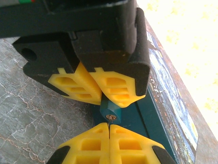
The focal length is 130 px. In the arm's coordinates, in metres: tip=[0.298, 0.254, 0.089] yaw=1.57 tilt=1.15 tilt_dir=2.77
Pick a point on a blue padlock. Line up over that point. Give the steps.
Blue padlock: at (108, 111)
Spot straight below the gripper: (66, 142)
Error right in the image ≈ -0.006 m (measured parallel to the ground, though from here the point appears right of the landing spot)
Error up in the image ≈ 0.012 m
Image right, in the arm's axes = (cos(yaw), sin(yaw)) = (cos(1.57), sin(1.57)) = (0.001, 1.000)
Image up, in the arm's axes = (-sin(yaw), cos(yaw)) = (-1.000, 0.001)
Move = error right * image right + error up * image up = -0.006 * (0.001, 1.000) + 0.012 * (-1.000, 0.001) = (-0.012, -0.006) m
New position = tip + move = (0.298, 0.254) + (-0.012, -0.006) = (0.286, 0.248) m
Distance to move = sqrt((-0.012)^2 + (-0.006)^2) = 0.013 m
Lined up to begin with (within 0.02 m)? 0.013 < 0.02, so yes
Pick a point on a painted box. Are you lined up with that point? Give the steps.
Painted box: at (167, 99)
Spot straight below the gripper: (66, 142)
Error right in the image ≈ 0.070 m
Error up in the image ≈ 0.040 m
Image right, in the arm's axes = (cos(yaw), sin(yaw)) = (cos(1.57), sin(1.57)) = (0.001, 1.000)
Image up, in the arm's axes = (-sin(yaw), cos(yaw)) = (-1.000, 0.001)
Move = error right * image right + error up * image up = 0.070 * (0.001, 1.000) + 0.040 * (-1.000, 0.001) = (-0.040, 0.070) m
New position = tip + move = (0.298, 0.254) + (-0.040, 0.070) = (0.258, 0.324) m
Distance to move = sqrt((-0.040)^2 + 0.070^2) = 0.081 m
Lined up (within 0.02 m)? 0.081 >= 0.02, so no
